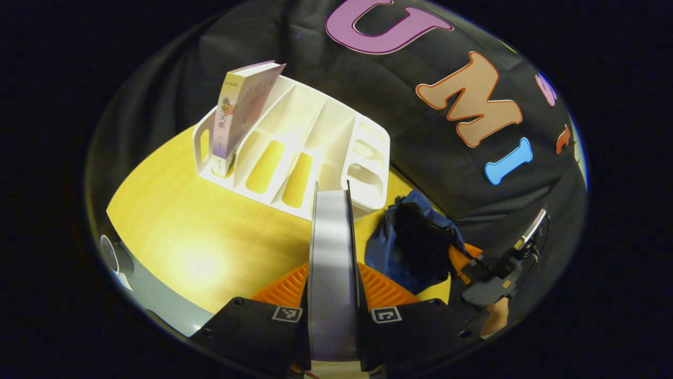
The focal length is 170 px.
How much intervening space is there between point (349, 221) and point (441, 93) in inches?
18.12

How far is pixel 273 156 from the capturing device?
368 millimetres

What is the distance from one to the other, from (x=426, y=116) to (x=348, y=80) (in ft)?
0.860

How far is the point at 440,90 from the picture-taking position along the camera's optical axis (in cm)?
30.1

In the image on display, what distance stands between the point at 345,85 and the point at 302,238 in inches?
18.92

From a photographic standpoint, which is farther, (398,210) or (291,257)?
(398,210)

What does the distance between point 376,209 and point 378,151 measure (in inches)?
5.84

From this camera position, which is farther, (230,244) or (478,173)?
(478,173)

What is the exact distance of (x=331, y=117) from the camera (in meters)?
0.362

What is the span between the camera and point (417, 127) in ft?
1.491

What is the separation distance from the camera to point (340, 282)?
0.101 m

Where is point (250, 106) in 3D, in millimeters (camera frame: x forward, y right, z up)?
(208, -138, 156)

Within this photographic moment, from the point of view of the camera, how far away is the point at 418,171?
24.43 inches

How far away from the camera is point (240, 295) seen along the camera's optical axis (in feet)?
0.623

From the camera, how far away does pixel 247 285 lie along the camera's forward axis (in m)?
0.207

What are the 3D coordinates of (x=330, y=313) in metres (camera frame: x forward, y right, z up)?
(0.080, -0.004, -0.086)

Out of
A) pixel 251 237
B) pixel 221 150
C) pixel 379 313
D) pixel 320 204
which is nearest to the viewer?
pixel 379 313

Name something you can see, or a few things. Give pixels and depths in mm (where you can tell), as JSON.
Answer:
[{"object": "dark book", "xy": [332, 248], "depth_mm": 124}, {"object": "white bookshelf", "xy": [316, 142], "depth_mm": 424}, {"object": "blue schoolbag", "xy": [410, 241]}, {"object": "yellow table", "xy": [199, 237], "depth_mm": 198}, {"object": "pale book", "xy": [239, 113], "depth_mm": 182}]
